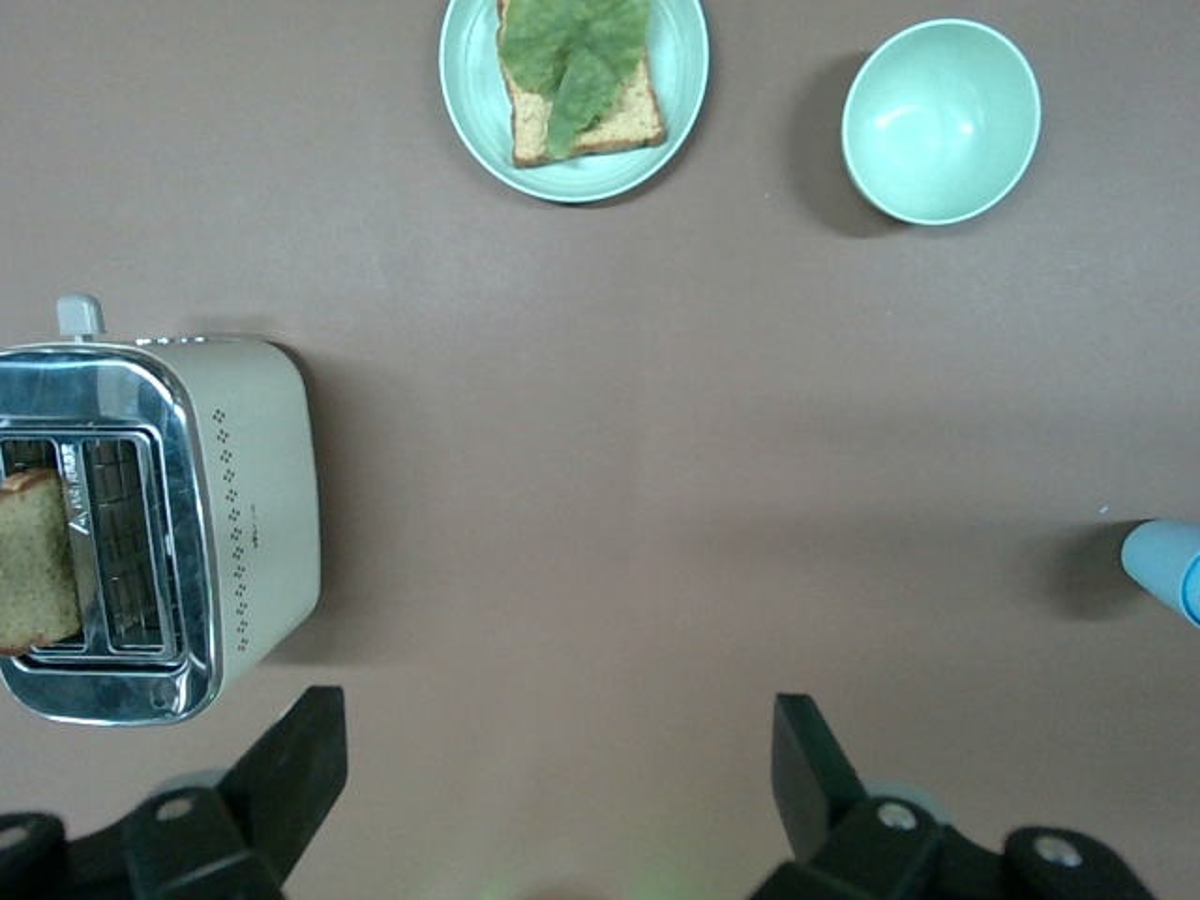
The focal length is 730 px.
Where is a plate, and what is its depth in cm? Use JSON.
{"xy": [677, 36], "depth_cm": 53.7}
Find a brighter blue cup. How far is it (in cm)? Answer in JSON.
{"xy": [1159, 552], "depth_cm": 55.4}
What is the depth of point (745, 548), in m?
0.617
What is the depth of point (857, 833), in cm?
10.2
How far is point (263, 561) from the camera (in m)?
0.520
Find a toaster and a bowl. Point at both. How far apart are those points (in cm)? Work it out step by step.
Toaster: pixel (177, 439), depth ≈ 43.8 cm
Bowl: pixel (944, 104), depth ≈ 53.0 cm
Offset across the image ≈ 56.7 cm
Depth offset = 53.0 - 43.8 = 9.2 cm
Total distance = sqrt(offset across the image^2 + depth offset^2) = sqrt(56.7^2 + 9.2^2) = 57.4 cm
